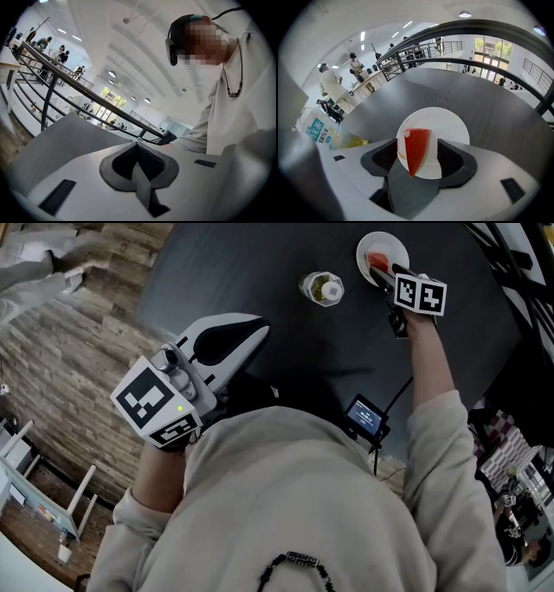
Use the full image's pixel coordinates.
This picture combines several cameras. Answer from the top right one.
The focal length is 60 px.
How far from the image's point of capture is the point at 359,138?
0.137 metres

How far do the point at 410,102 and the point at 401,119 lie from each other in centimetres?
6.8

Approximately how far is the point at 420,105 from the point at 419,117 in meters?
0.046

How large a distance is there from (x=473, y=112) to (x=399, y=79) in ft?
1.347

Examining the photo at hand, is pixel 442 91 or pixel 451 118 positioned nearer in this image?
pixel 451 118

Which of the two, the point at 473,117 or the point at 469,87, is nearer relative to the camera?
the point at 473,117

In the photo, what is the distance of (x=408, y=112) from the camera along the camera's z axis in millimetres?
193

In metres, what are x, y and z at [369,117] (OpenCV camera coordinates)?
(-0.200, 0.033, 0.240)

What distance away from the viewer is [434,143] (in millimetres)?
120

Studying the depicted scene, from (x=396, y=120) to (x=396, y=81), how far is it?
29.1 centimetres

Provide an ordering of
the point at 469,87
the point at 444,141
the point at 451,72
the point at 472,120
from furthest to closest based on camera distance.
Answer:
the point at 451,72
the point at 469,87
the point at 472,120
the point at 444,141

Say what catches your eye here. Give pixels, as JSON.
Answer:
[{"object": "red watermelon slice", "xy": [417, 148]}, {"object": "small white plate", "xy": [452, 125]}]

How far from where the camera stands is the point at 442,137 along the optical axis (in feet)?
0.407

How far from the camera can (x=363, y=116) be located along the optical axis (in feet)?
0.849

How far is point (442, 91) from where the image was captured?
20.6cm

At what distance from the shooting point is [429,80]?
0.903ft

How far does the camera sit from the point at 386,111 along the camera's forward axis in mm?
227

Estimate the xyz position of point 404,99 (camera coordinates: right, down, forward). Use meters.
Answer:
(-0.045, -0.040, 0.242)
